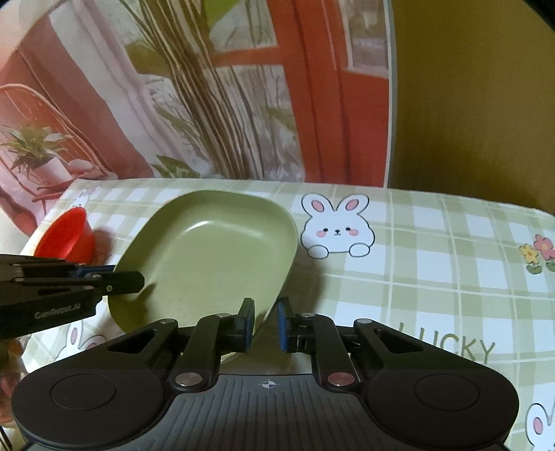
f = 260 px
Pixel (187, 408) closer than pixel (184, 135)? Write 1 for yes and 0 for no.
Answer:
1
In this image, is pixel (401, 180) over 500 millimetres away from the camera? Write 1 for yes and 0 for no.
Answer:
0
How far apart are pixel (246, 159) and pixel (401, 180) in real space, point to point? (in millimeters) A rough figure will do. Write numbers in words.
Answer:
two hundred thirteen millimetres
